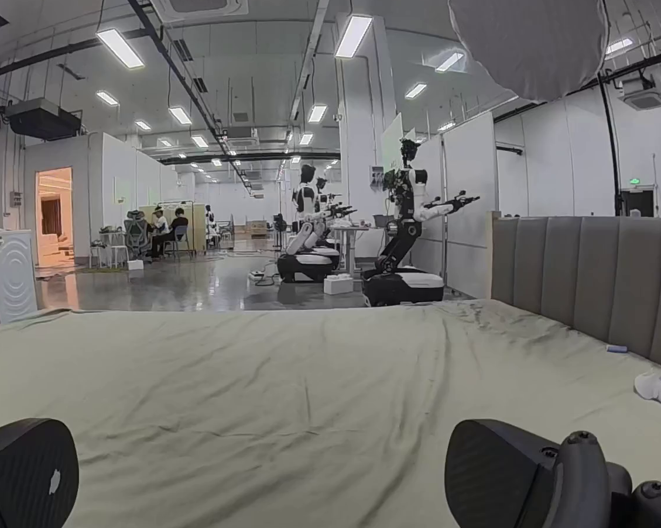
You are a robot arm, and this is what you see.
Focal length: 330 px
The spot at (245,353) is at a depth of 78 cm.
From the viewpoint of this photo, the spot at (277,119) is 909 cm away.
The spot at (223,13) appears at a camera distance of 305 cm.
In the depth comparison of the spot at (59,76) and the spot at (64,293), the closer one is the spot at (64,293).
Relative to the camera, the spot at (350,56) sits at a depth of 482 cm.
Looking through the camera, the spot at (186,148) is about 834 cm away.
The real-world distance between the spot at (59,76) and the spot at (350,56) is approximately 726 cm.
